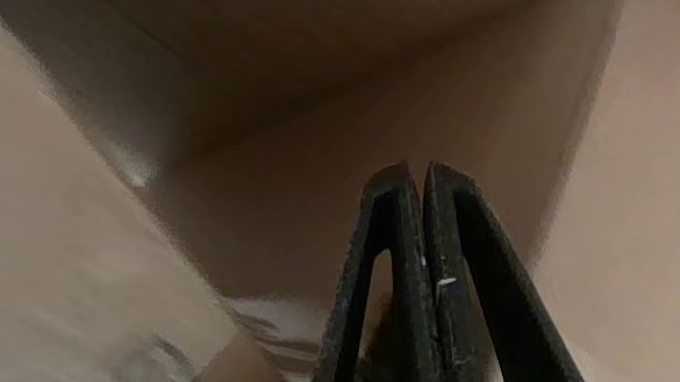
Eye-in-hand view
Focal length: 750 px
| pixel (x=666, y=294) distance to camera | 0.141 m |
| distance from camera to pixel (x=649, y=336) | 0.137 m |
| pixel (x=672, y=289) observed depth | 0.142 m |
| depth of pixel (x=624, y=149) | 0.146 m |
| 3D distance between pixel (x=624, y=149) and pixel (x=649, y=336) | 0.036 m |
| spatial distance pixel (x=639, y=143) to pixel (x=672, y=289) | 0.030 m |
